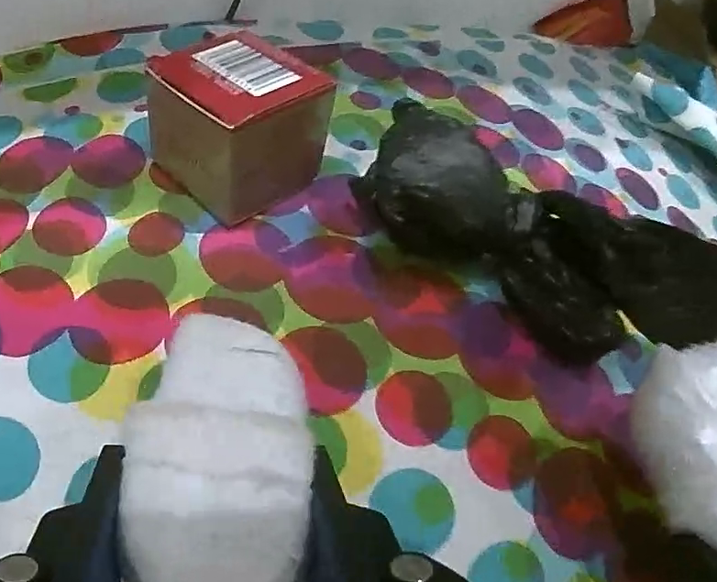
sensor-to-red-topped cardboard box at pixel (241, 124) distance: 15 cm
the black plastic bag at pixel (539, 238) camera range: 17 cm
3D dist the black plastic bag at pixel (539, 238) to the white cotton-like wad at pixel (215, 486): 12 cm
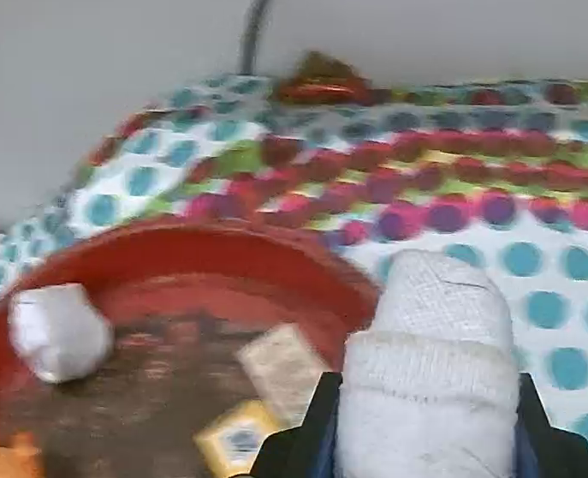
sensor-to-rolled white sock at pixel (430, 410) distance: 9 cm
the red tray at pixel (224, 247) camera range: 30 cm
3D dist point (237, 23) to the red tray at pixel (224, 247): 21 cm
